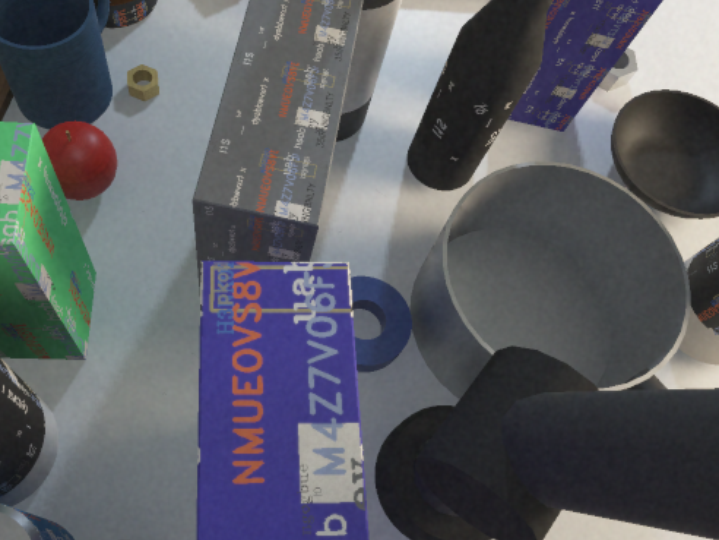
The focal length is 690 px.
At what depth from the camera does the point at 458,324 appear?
45.4cm

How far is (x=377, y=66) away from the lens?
1.767 ft

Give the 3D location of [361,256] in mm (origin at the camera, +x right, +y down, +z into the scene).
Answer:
(1, -10, 560)

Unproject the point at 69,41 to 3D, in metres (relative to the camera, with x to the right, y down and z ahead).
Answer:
(-0.209, -0.165, 0.482)

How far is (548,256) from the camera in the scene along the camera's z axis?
58.7 centimetres

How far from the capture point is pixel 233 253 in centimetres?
38.3

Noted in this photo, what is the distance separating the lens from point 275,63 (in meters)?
0.380

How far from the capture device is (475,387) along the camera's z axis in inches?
14.75

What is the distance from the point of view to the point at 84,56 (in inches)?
19.86

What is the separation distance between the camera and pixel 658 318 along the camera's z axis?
50.8cm

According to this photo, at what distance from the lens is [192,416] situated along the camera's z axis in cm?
48.0
